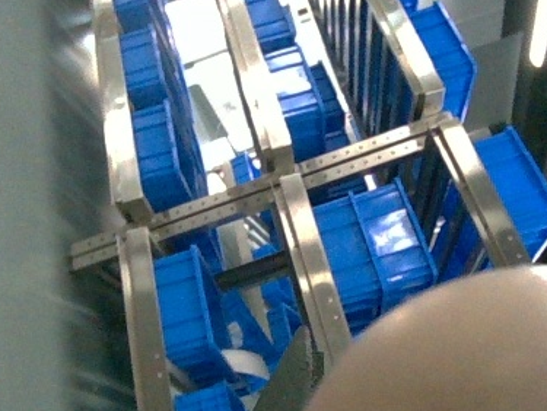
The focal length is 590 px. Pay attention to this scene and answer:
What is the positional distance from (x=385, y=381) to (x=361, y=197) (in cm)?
184.3

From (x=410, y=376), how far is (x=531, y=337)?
15 millimetres

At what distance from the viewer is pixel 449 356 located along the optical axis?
70mm

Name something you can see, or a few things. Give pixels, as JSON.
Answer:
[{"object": "stainless-steel rack", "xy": [254, 61]}]

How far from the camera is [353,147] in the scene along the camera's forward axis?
2052 millimetres

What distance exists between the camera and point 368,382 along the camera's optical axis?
74 millimetres

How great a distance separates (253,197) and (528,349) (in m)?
2.04

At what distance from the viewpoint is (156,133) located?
222.7 cm

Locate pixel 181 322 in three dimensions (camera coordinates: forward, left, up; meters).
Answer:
(1.821, 0.284, -0.364)

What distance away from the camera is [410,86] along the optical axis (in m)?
2.00

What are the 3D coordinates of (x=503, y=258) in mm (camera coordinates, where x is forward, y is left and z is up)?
(1605, -644, -149)

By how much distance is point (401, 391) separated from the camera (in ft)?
0.23

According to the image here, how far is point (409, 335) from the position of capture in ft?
0.24

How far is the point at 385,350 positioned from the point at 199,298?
1817 mm

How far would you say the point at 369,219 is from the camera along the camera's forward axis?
6.089 ft
